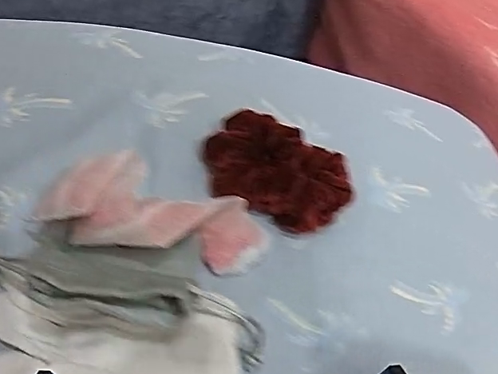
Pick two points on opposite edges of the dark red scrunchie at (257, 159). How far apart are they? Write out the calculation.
Physical size ≈ 8.7 cm
Edge pixels: (207, 138), (344, 206)
Size in pixels = √((344 − 207)² + (206 − 138)²) = 153 px
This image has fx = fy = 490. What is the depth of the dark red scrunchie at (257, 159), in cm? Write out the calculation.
Depth = focal length × physical size ÷ size in pixels = 490 × 8.7 ÷ 153 = 27.9 cm
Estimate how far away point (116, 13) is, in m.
0.505
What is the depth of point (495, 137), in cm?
45.3
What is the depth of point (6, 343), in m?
0.196
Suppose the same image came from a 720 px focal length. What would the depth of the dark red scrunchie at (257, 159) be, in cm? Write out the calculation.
Depth = focal length × physical size ÷ size in pixels = 720 × 8.7 ÷ 153 = 40.9 cm
